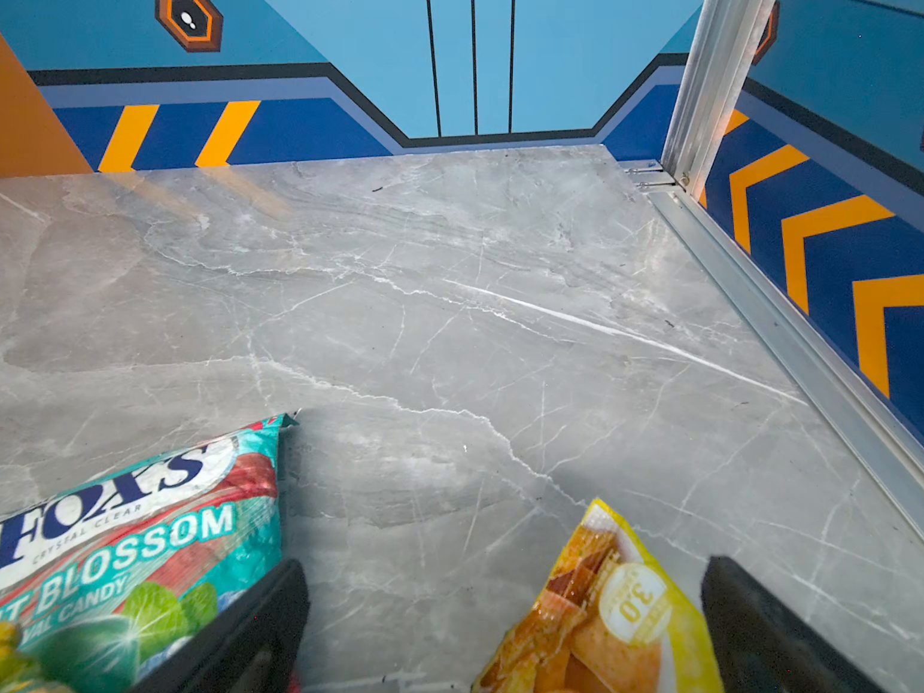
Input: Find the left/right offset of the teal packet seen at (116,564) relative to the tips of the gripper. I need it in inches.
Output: 5.0 in left or so.
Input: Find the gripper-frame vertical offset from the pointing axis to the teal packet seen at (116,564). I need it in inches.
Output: Move the gripper 1.3 in down.
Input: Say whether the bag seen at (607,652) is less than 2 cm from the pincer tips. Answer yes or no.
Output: no
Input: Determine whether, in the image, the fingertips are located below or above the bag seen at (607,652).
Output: In the image, the fingertips are above the bag seen at (607,652).
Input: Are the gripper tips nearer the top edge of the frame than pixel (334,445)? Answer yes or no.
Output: No.
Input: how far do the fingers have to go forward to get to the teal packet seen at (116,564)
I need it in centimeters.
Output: I'd say 2.9 cm.
